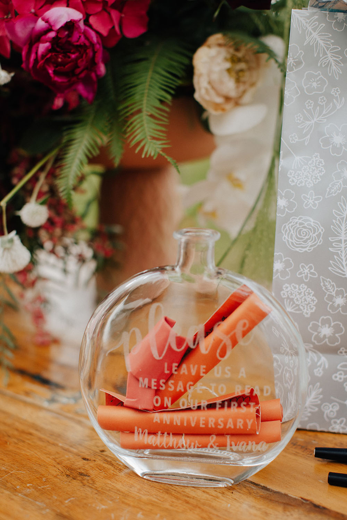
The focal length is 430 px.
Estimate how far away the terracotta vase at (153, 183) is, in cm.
64.4
